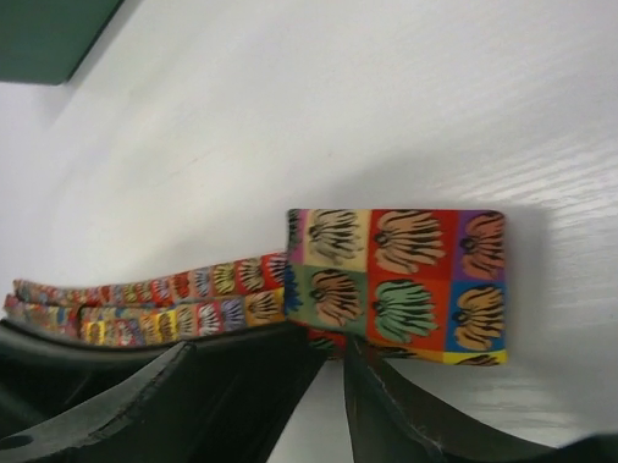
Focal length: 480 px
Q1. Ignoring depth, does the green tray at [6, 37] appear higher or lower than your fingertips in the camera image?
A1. higher

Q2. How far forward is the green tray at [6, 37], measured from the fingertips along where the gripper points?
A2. 235mm

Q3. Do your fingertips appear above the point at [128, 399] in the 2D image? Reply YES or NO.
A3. YES

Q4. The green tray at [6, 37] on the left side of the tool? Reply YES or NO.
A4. YES

